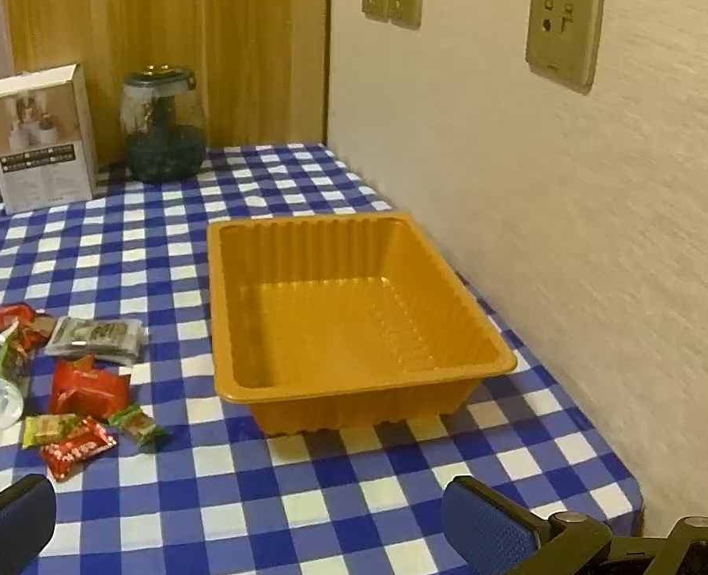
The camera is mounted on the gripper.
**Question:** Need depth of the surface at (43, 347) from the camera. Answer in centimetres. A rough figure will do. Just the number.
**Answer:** 50

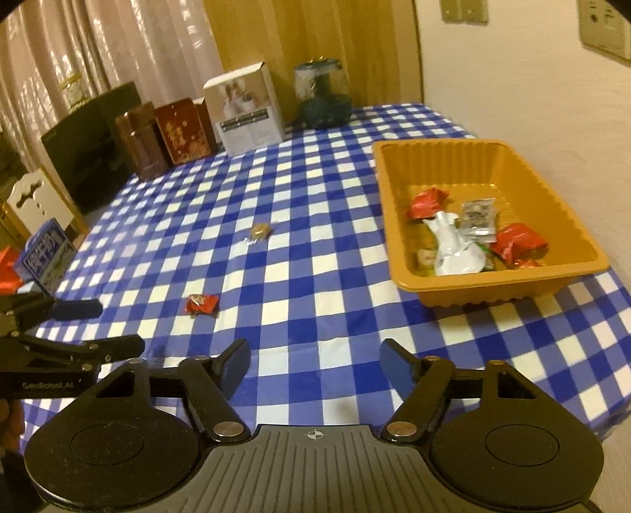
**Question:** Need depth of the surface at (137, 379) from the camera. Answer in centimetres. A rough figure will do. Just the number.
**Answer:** 7

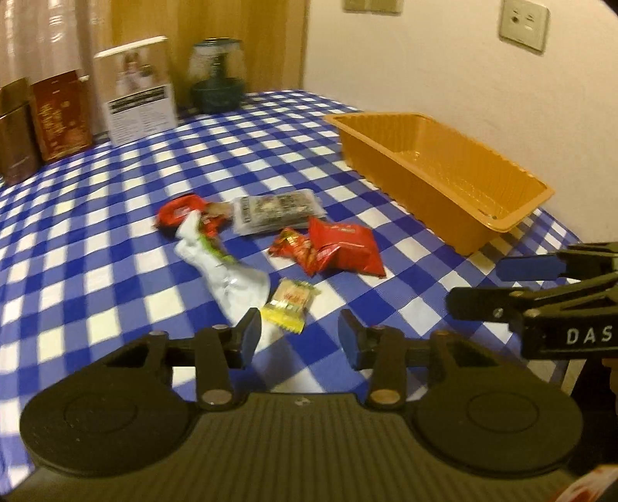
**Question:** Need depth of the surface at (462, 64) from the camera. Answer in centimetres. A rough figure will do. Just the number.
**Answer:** 38

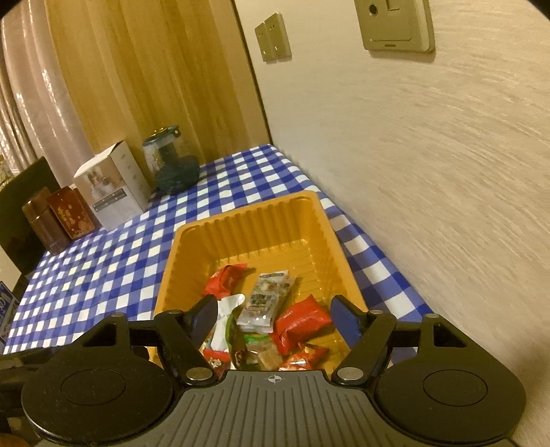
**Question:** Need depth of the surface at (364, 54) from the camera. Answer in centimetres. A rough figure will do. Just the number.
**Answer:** 19

